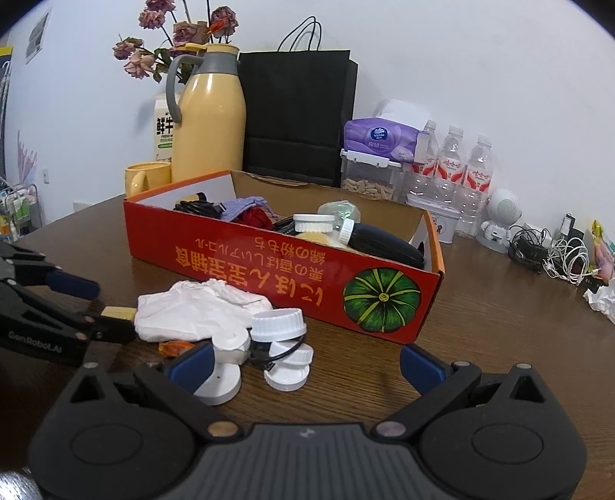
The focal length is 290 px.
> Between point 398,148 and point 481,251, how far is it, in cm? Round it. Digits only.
26
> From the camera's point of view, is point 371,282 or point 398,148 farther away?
point 398,148
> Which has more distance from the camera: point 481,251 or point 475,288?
point 481,251
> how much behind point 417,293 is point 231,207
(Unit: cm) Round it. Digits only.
12
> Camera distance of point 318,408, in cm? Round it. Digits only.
17
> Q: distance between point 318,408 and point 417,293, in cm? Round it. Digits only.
11
